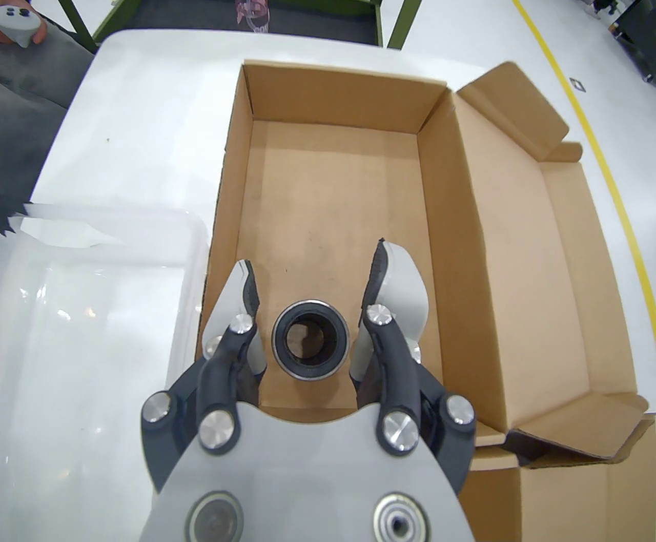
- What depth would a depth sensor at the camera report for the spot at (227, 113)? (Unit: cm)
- ~29.3 cm.
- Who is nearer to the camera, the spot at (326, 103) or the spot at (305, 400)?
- The spot at (305, 400).
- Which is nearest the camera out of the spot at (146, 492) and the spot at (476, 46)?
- The spot at (146, 492).
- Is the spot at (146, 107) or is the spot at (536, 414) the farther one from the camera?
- The spot at (146, 107).
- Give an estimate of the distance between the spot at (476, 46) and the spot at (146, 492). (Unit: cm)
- ~226.6 cm.
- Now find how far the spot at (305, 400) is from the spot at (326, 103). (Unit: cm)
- ~30.2 cm.
